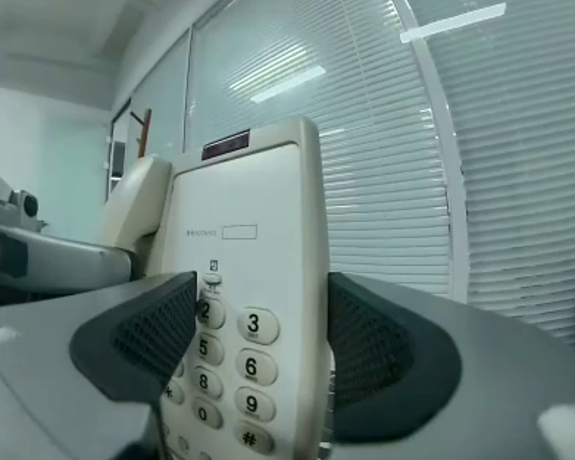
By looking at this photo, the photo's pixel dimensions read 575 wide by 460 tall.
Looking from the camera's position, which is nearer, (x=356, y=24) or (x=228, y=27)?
(x=356, y=24)

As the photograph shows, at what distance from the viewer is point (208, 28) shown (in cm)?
98.6

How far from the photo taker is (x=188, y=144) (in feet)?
3.715

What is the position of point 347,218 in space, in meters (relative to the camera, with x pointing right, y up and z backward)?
(0.179, 0.031, -0.659)

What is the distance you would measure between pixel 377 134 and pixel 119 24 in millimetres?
3540

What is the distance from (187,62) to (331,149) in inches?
48.57

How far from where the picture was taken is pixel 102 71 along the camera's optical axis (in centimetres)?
203.7

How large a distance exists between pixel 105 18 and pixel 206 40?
226.9 cm

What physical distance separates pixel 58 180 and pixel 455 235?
11.796 ft

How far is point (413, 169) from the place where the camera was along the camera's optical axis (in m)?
0.540

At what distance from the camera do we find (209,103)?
100.0cm

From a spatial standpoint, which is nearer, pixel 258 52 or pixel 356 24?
pixel 356 24

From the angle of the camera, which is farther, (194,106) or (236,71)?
(194,106)

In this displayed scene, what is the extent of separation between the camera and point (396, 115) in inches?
21.28

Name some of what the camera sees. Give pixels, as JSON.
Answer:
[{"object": "number keys", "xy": [256, 368]}]

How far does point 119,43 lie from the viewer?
192.6 cm

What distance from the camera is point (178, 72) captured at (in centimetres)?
117.8

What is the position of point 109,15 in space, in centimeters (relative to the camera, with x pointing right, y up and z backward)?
(-220.4, 250.4, -137.4)
